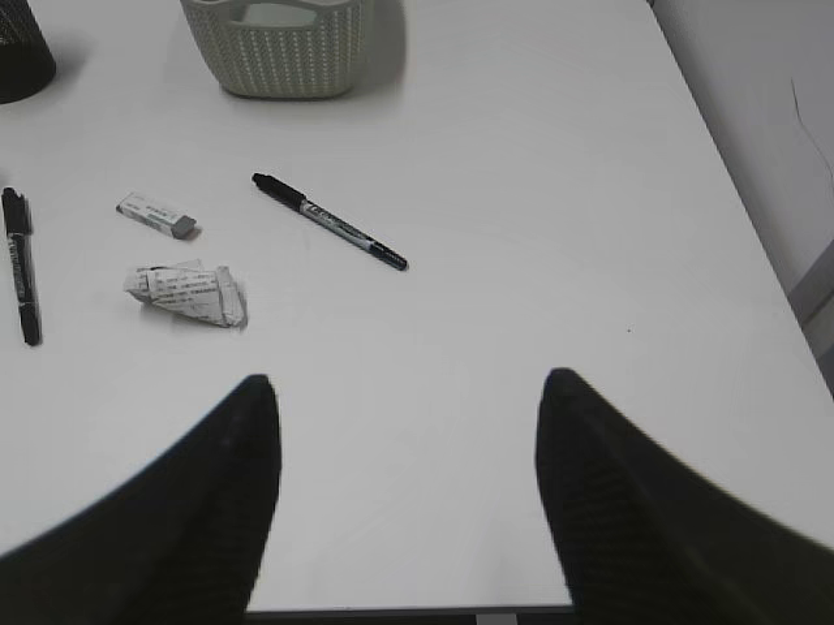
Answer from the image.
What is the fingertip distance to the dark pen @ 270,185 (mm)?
380 mm
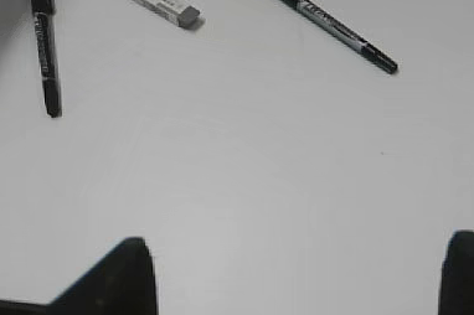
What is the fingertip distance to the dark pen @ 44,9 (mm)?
408 mm
